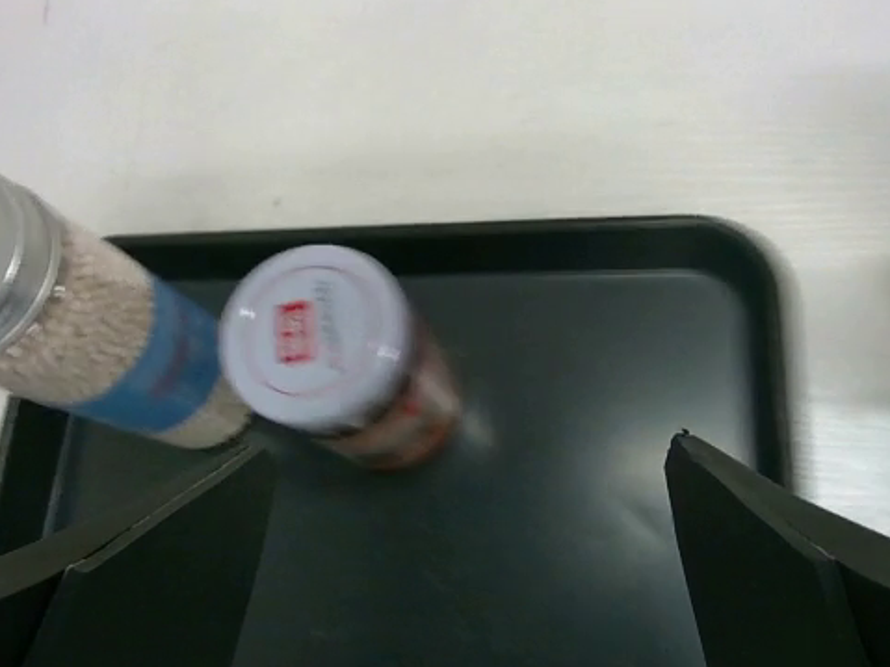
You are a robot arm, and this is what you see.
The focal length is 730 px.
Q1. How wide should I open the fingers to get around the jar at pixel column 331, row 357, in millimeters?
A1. Approx. 57 millimetres

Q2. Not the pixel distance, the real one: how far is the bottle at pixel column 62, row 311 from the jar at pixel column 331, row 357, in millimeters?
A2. Approx. 78 millimetres

